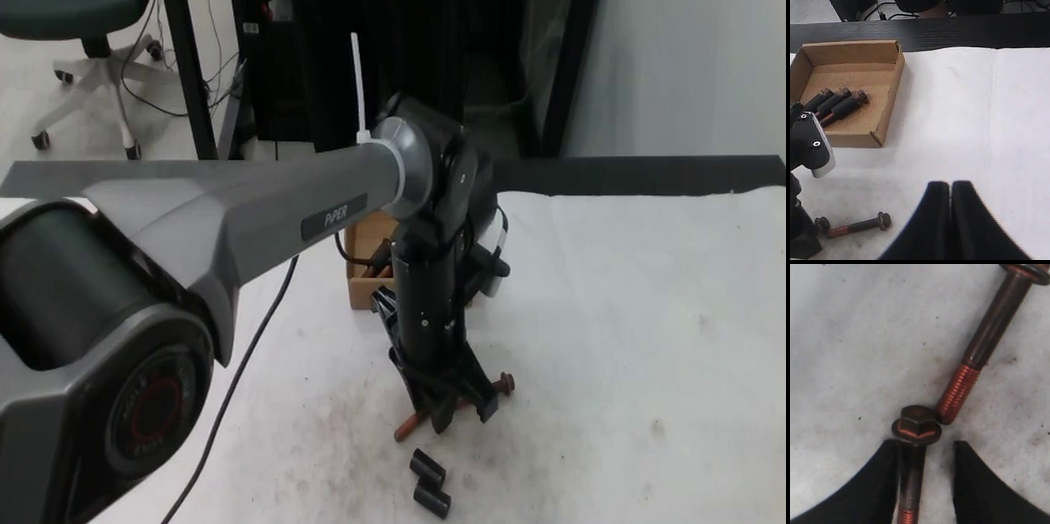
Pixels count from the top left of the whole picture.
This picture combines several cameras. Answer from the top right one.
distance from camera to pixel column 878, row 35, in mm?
619 millimetres

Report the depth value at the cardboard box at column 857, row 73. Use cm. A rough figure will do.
58 centimetres

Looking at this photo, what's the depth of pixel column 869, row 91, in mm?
554 millimetres

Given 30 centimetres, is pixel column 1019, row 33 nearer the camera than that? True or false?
false

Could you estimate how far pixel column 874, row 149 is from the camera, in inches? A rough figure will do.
20 inches

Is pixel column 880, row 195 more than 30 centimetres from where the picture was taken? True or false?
true

